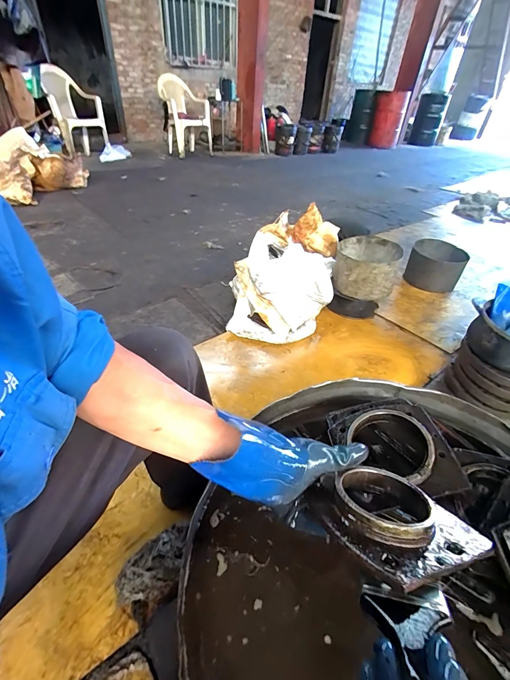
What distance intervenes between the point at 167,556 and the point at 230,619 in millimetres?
375

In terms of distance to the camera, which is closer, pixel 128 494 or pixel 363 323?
pixel 128 494

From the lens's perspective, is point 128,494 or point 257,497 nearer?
point 257,497

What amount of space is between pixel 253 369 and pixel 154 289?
0.723 m

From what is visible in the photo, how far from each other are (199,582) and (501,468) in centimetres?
43.7

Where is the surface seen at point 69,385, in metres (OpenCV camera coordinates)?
(-0.191, 0.047, 0.327)

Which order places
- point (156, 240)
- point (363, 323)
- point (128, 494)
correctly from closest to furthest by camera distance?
point (128, 494) < point (363, 323) < point (156, 240)

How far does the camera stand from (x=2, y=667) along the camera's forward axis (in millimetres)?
577

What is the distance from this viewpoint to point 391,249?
1.449 metres

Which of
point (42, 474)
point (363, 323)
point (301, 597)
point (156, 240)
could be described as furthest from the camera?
point (156, 240)

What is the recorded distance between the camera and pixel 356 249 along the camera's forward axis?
154.4 cm

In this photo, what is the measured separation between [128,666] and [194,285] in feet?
4.514

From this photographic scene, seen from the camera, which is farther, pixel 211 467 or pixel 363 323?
pixel 363 323

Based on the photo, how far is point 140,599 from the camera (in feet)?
2.163

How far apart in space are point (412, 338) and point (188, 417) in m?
1.269

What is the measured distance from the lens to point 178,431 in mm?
373

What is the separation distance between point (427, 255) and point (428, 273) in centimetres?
11.2

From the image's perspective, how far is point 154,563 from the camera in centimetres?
67.1

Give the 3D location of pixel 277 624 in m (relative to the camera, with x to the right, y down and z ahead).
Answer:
(0.026, 0.325, 0.363)

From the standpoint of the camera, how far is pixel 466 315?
5.005 feet

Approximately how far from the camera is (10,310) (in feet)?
0.818

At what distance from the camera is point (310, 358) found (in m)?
1.311

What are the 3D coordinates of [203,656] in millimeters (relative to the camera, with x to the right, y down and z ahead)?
(-55, 337, 339)
